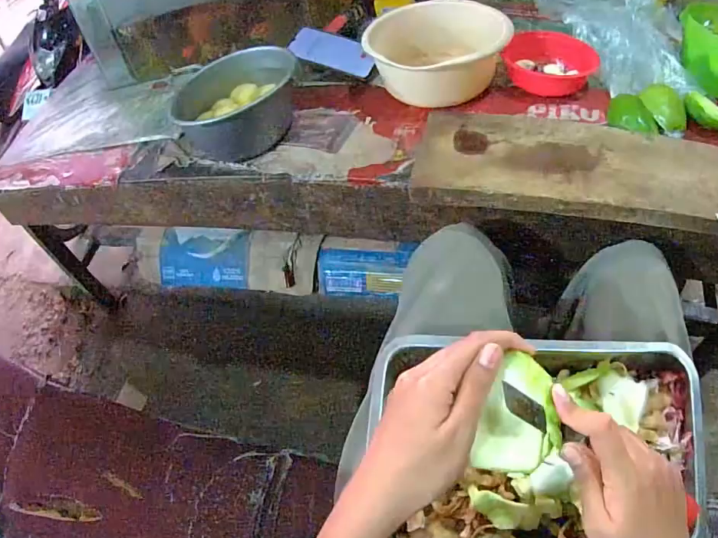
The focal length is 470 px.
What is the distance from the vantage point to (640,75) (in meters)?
0.62

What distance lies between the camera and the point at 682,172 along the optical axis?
47.7 cm

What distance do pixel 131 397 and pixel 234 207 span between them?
861 mm

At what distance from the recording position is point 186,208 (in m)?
0.81

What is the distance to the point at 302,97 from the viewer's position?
29.92 inches

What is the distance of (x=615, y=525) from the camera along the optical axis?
0.23 m

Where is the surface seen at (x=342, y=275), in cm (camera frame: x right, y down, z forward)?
(-3.8, 1.4, 108.7)

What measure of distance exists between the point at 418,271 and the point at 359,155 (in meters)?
0.21

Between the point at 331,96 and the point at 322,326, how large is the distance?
55.5 centimetres

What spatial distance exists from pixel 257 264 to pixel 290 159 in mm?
516

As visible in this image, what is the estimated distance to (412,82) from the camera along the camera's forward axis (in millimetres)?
653

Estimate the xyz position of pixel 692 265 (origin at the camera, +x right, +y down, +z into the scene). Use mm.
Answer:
(515, -19, 608)

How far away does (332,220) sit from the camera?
30.06 inches

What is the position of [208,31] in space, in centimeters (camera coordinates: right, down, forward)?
(-36.8, -52.3, 92.7)

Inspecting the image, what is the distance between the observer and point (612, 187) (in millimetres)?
488

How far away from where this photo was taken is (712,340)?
78.1cm

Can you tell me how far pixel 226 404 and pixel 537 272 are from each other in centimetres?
89.8

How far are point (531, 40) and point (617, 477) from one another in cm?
69.9
